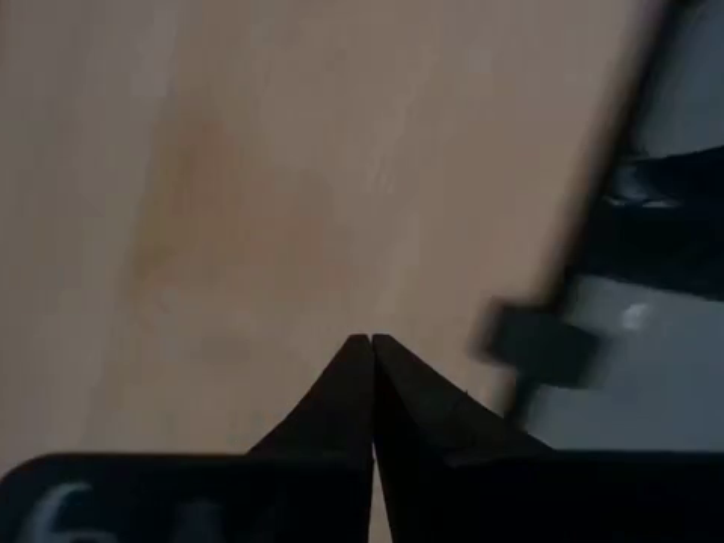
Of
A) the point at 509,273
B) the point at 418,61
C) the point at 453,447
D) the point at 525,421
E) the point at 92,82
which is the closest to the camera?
the point at 453,447

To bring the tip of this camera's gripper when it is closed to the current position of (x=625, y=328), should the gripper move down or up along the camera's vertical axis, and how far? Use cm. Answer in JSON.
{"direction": "down", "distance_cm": 6.7}

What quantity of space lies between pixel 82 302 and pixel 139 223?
3.1 cm

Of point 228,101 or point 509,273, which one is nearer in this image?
point 228,101

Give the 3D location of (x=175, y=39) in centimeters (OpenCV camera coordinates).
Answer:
(-5.4, -6.8, 13.9)

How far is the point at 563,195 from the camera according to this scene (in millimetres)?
196

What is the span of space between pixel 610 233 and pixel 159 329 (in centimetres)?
36.8

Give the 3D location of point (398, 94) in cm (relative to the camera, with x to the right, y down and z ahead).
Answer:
(1.2, -5.9, 16.5)

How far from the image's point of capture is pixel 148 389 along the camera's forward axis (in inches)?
6.29

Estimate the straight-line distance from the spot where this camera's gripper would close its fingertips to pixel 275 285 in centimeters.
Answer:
6.6

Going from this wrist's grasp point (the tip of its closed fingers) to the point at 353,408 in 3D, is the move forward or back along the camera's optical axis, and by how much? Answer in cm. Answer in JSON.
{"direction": "back", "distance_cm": 3.9}

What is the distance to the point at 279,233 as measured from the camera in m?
0.162

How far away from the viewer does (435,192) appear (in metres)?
0.178

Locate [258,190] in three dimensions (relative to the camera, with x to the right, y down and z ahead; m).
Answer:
(-0.034, -0.026, 0.157)

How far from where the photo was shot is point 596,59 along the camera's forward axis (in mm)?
187

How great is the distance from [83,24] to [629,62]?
0.189 metres

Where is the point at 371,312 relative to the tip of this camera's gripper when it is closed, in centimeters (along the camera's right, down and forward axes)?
(0.1, -0.5, 7.1)

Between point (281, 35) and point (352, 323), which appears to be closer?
point (281, 35)

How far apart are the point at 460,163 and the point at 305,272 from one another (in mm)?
68

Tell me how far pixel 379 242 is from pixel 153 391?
93 mm

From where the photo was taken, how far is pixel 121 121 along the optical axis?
0.139 meters

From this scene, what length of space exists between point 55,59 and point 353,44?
3.46 inches

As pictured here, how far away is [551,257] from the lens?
0.661 feet

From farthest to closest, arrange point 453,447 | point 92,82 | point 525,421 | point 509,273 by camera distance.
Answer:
point 525,421
point 509,273
point 92,82
point 453,447

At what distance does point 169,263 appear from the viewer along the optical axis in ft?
0.500

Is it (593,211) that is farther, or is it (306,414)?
(593,211)

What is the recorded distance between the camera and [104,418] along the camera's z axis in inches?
6.17
